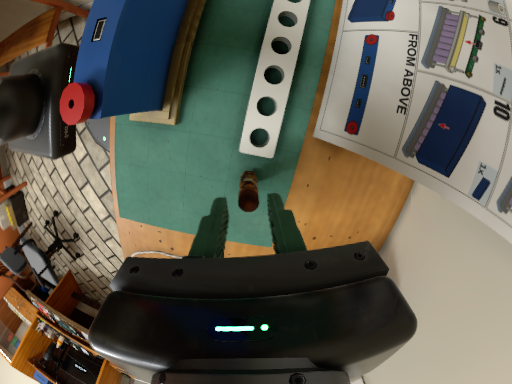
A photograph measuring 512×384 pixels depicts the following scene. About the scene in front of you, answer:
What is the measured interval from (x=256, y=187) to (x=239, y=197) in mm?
26

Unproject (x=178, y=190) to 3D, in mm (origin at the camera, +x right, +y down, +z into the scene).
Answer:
(-95, -2, 229)

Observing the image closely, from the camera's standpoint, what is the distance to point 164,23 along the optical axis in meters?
0.111

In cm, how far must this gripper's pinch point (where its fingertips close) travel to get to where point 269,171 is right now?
7.3

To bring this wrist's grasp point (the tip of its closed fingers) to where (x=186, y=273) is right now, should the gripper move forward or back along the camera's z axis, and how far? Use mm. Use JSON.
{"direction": "back", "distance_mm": 96}

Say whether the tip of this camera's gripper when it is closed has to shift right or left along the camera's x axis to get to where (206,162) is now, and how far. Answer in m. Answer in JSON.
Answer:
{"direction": "left", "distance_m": 0.049}

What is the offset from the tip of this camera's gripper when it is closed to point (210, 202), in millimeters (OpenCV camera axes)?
(-49, 1, 74)

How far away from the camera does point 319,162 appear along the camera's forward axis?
224 millimetres

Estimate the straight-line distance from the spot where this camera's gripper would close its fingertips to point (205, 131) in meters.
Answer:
0.098

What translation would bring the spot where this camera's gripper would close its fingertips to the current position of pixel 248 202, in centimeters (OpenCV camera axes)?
(0.1, -0.3, 0.2)

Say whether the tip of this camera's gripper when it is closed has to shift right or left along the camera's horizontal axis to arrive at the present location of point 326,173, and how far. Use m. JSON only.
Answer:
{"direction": "right", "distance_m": 0.093}

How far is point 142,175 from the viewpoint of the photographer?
21.9 centimetres

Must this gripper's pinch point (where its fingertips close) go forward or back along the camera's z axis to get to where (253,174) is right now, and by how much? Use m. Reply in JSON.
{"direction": "forward", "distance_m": 0.051}

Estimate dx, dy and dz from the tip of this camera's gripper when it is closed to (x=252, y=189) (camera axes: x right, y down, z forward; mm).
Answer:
(4, -14, 11)

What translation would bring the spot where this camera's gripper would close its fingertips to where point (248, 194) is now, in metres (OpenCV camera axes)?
(0.001, -0.009, 0.001)

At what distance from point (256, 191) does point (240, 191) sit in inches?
0.56

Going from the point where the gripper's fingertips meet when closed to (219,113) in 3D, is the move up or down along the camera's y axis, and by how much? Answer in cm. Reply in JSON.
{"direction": "up", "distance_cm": 9.4}

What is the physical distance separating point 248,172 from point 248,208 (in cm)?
5.7

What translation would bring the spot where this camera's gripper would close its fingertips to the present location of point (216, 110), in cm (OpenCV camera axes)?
(-3.5, -9.7, 3.0)

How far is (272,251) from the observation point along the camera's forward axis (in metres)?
0.276
